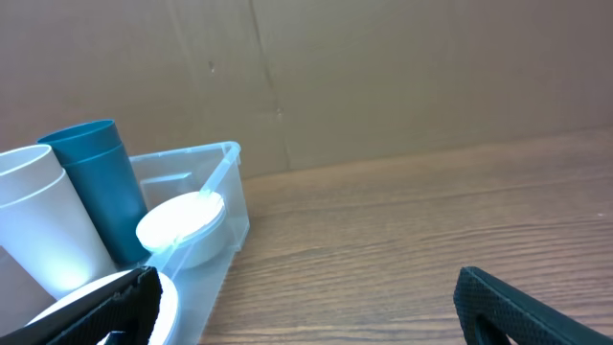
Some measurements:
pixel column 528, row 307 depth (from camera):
6.7 centimeters
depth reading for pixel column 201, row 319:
33.9 centimeters
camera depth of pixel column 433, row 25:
51.7 centimeters
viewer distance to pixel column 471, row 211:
42.8 centimeters
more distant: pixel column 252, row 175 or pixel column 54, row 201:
Pixel column 252, row 175
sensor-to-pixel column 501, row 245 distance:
36.2 centimeters
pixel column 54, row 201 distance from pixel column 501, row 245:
51.0 centimeters
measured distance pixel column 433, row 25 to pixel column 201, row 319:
55.3 centimeters
